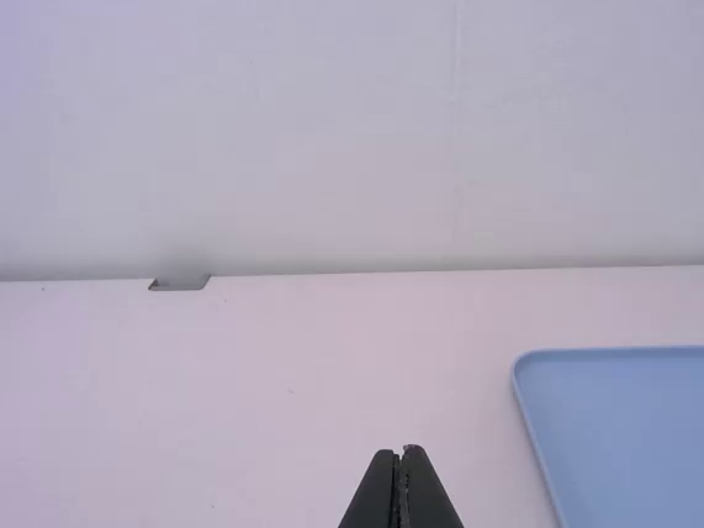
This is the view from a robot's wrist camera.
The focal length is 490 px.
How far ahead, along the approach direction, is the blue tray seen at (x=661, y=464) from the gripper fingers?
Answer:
Along the tool axis, the blue tray seen at (x=661, y=464) sits beyond the tool tip by 17.9 cm.
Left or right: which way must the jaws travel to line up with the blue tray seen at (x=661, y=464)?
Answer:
To grasp the blue tray seen at (x=661, y=464), the jaws have to slide right.
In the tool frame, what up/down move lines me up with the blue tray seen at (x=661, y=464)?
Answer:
For the arm to point straight at the blue tray seen at (x=661, y=464), its up/down shift in the tool frame is 17.7 cm down.
